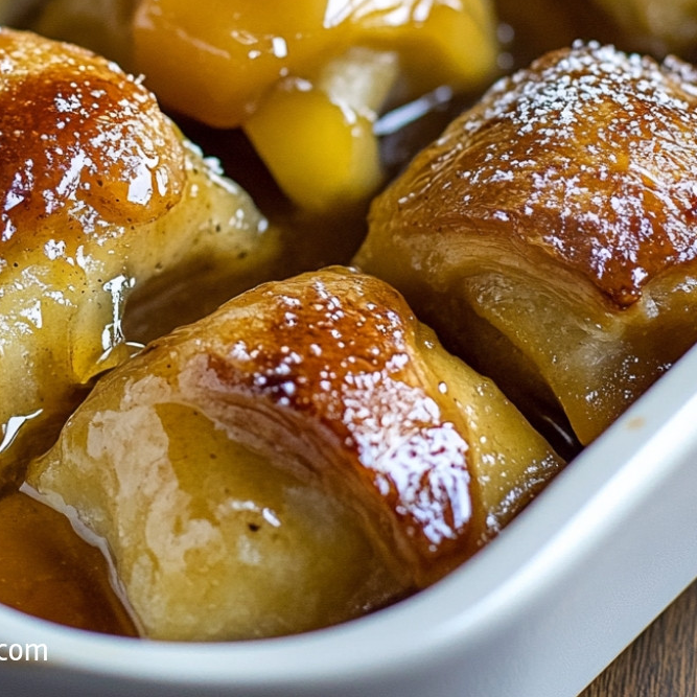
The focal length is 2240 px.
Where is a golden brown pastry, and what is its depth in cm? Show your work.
Position in the image: (292, 464)
Edges: (41, 497), (526, 422)
Apparent size = √((526 − 41)² + (497 − 422)²) = 491 px
Physical size ≈ 7.4 cm
Distance = focal length × physical size ÷ apparent size = 2240 × 7.4 ÷ 491 = 33.8 cm
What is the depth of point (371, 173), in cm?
42.3
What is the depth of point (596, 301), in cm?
35.5
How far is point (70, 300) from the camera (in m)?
0.378
